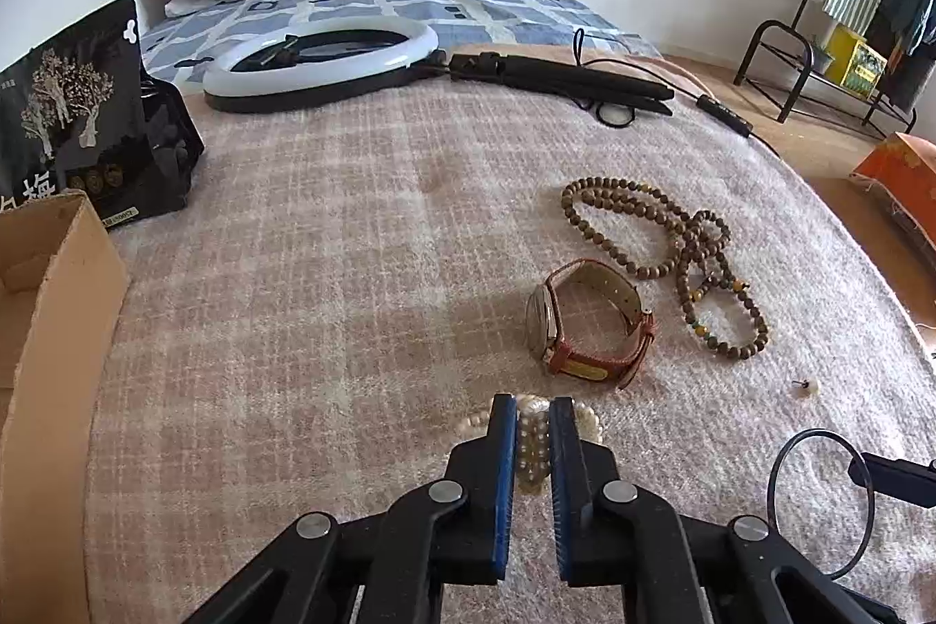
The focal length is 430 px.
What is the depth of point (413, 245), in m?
0.213
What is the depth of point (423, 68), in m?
0.334
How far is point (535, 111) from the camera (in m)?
0.327
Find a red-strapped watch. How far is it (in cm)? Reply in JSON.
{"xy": [548, 343], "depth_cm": 17.2}
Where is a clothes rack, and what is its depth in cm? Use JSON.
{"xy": [802, 62], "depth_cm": 131.0}
